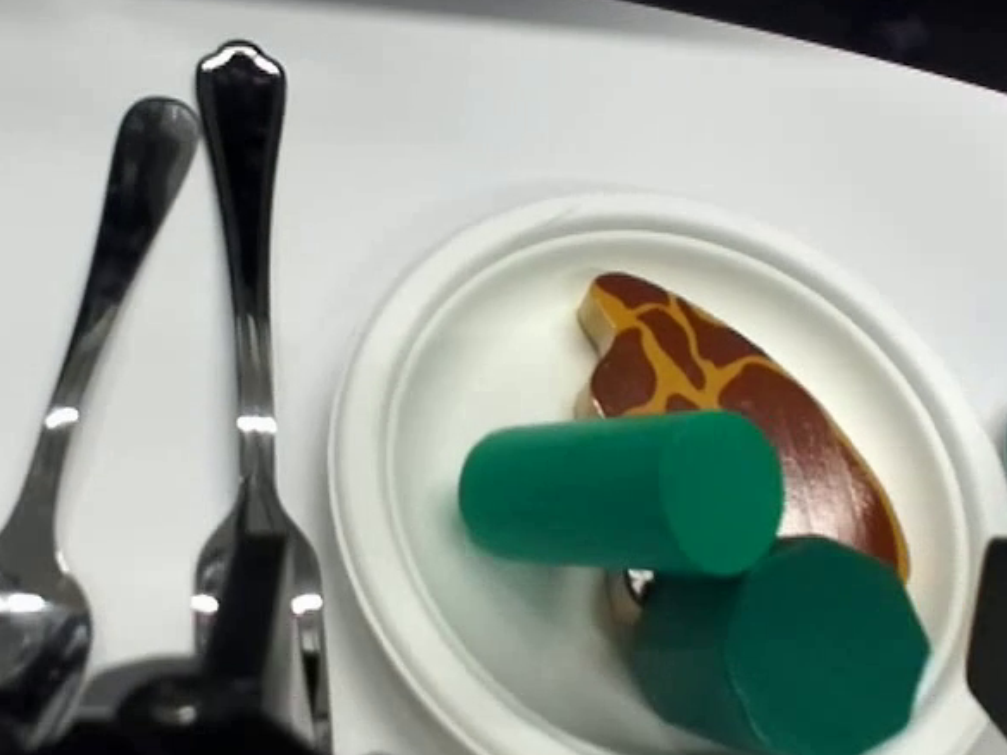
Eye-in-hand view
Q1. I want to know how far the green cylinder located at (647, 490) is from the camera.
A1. The depth is 20.5cm.

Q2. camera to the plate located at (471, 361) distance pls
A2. That's 27.9cm.

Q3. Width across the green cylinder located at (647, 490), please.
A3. That'd be about 2.6cm.

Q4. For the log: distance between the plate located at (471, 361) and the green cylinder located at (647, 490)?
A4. 8.2cm

